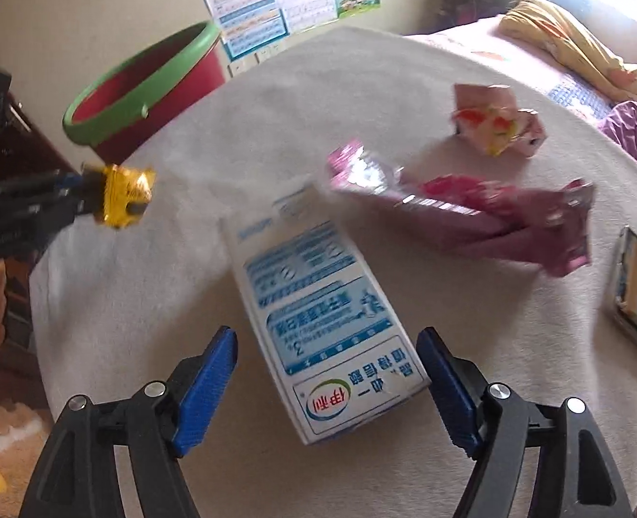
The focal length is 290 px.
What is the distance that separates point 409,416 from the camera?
4.54 inches

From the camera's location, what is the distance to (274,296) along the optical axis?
0.113 m

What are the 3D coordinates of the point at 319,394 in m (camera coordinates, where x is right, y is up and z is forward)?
(0.000, -0.047, 0.095)

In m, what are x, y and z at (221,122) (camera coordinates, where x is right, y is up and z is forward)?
(-0.090, 0.126, 0.241)

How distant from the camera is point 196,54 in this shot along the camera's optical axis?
0.233 meters

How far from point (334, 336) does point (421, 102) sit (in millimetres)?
206

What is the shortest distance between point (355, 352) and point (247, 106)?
9.60 inches

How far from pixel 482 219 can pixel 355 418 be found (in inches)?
3.99

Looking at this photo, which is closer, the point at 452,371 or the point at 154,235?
the point at 452,371

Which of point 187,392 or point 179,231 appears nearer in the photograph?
point 187,392

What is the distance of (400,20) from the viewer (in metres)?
1.638

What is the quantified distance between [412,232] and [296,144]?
110 millimetres

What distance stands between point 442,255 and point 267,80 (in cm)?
25.1

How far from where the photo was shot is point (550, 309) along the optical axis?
0.397 feet

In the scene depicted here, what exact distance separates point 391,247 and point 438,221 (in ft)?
0.114

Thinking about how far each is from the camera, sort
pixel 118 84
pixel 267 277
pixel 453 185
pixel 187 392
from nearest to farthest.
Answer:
pixel 187 392, pixel 267 277, pixel 453 185, pixel 118 84

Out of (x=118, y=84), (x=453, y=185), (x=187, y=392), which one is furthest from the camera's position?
(x=118, y=84)

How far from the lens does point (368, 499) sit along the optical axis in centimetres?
10.0

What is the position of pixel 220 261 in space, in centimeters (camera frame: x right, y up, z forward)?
(-5.9, -0.2, 17.1)

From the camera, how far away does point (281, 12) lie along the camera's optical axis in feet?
3.901

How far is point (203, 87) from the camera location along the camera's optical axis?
0.279m

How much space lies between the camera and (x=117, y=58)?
2.869 feet

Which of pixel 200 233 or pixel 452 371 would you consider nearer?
pixel 452 371
